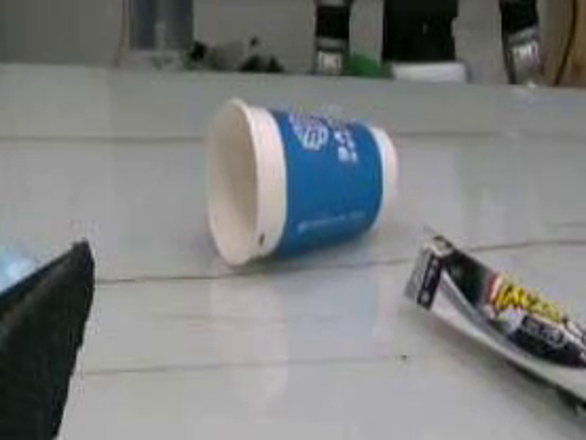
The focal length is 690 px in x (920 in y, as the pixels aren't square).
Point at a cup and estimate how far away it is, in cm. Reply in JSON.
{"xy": [301, 180], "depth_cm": 43.9}
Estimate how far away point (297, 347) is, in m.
0.385
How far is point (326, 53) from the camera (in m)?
1.113
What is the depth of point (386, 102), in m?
0.838
